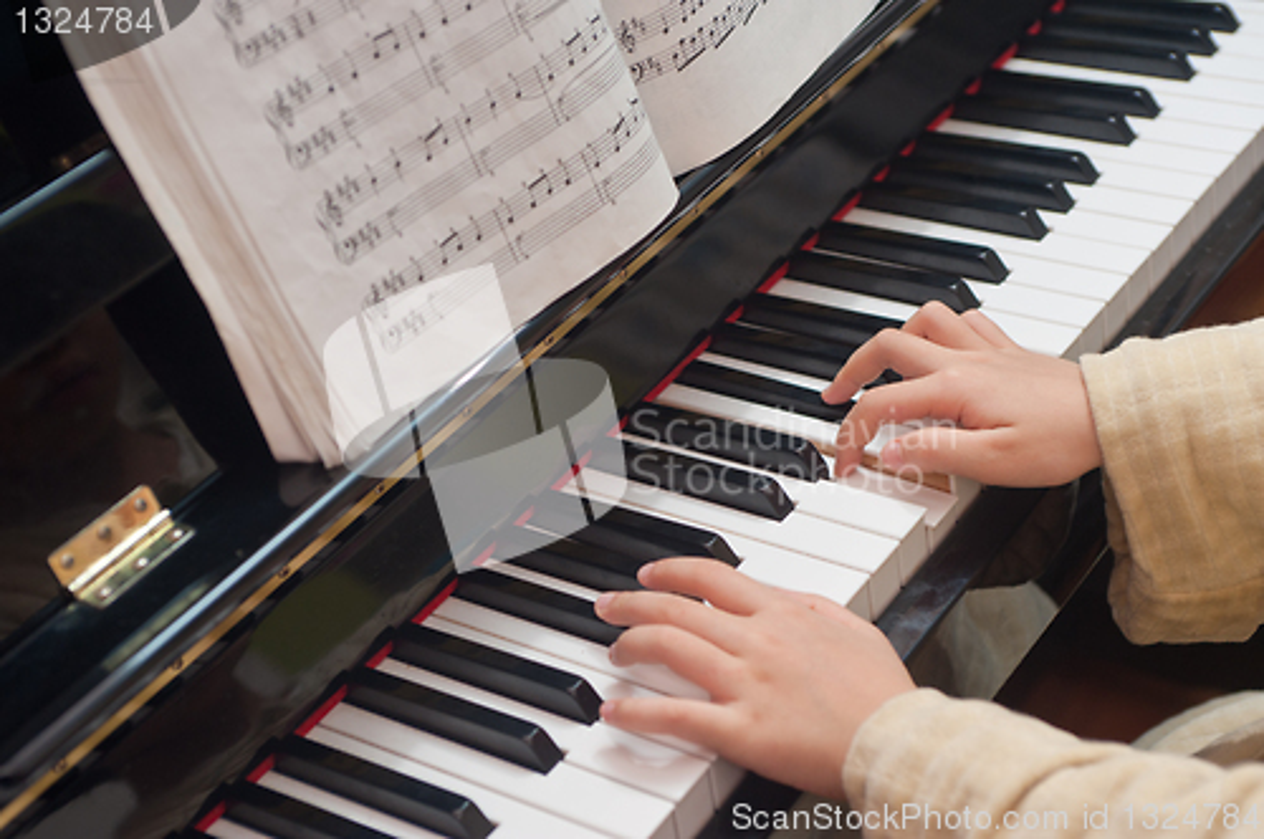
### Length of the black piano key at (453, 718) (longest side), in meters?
That's around 0.086 m.

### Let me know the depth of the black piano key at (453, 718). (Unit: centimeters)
Roughly 69.7 cm.

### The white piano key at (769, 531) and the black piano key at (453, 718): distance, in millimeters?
Around 149 mm, point to point.

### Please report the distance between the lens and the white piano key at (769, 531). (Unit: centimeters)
I'd estimate 74.8 cm.

